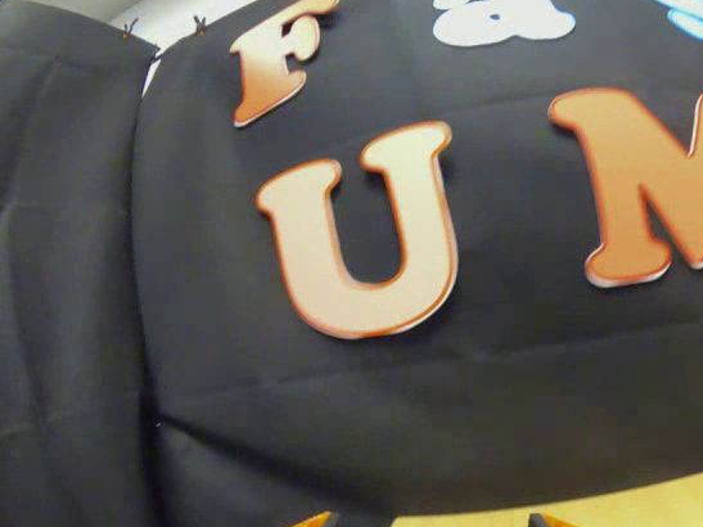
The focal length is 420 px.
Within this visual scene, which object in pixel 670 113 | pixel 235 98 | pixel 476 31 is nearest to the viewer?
pixel 670 113

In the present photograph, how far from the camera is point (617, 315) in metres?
0.44

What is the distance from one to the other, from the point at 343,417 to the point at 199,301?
0.33 metres

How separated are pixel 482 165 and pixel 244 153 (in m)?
0.38

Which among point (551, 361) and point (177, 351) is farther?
point (177, 351)

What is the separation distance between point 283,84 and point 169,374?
2.028ft

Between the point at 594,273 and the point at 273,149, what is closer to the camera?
the point at 594,273

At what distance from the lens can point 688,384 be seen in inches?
15.67

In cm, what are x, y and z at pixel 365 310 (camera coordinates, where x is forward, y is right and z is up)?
(56.2, 1.9, -7.4)

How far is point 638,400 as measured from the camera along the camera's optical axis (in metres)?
0.43

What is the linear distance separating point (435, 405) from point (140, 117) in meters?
0.88

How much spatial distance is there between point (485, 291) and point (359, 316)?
0.18 meters

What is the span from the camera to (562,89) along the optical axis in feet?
1.53

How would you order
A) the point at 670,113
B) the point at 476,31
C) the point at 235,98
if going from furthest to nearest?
the point at 235,98, the point at 476,31, the point at 670,113

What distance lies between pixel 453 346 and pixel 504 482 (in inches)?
10.38

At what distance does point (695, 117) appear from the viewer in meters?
0.39

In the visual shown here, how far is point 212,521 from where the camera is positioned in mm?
569

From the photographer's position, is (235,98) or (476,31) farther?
(235,98)

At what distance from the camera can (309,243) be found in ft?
1.95

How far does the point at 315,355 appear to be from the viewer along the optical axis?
595 mm

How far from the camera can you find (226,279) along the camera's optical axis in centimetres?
65.1

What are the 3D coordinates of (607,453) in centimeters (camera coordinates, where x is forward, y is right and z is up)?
(44.1, 36.6, -30.3)

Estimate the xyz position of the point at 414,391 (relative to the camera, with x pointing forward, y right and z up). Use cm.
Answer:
(54.1, 8.6, -20.4)
